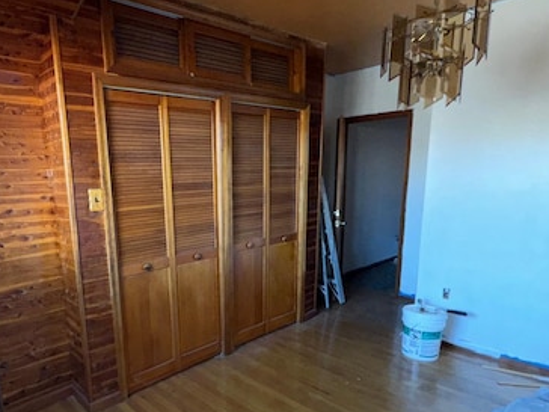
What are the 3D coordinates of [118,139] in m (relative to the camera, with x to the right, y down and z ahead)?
(-0.99, -0.41, 2.27)

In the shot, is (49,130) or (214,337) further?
(214,337)

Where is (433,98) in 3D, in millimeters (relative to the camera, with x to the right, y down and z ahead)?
(695, -469, 2012)

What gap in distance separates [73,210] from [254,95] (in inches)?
67.0

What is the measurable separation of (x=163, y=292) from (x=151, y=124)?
3.78 feet

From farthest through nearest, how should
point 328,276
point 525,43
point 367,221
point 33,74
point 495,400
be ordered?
point 367,221 → point 328,276 → point 525,43 → point 495,400 → point 33,74

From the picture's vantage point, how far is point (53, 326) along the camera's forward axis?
2161 millimetres

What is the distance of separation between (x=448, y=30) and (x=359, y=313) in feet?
9.60

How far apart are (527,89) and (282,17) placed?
184 cm

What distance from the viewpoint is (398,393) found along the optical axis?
2.63 metres

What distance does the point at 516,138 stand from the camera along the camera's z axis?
10.8 feet

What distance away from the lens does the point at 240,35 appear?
3018mm

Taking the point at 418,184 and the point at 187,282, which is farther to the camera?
the point at 418,184

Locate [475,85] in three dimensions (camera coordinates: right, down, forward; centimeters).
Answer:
(148, -88, 344)

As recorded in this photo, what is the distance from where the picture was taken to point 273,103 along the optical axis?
3285 mm

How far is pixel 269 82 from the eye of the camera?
10.8ft

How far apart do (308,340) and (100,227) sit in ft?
7.07

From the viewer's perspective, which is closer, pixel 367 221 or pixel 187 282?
pixel 187 282

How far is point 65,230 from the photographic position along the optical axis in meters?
2.09

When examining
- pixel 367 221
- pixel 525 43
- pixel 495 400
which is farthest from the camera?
pixel 367 221

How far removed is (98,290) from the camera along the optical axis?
214 centimetres

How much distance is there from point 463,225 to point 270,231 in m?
1.59

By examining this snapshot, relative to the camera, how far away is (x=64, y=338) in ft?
7.24
